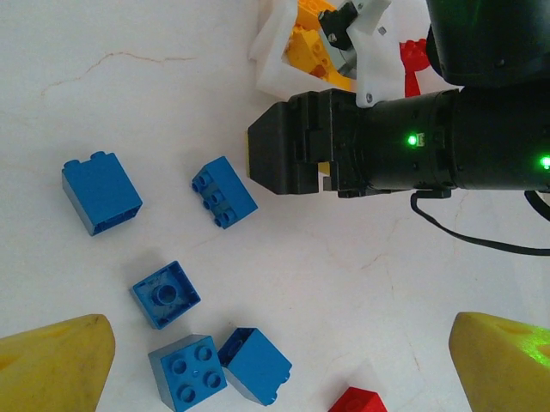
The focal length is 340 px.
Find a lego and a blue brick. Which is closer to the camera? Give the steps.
Lego: at (100, 190), depth ≈ 20.3 cm
Blue brick: at (226, 196), depth ≈ 24.5 cm
Comparison: 20.3 < 24.5
Closer: lego
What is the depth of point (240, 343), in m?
0.235
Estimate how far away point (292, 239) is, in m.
0.301
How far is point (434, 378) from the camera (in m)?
0.339
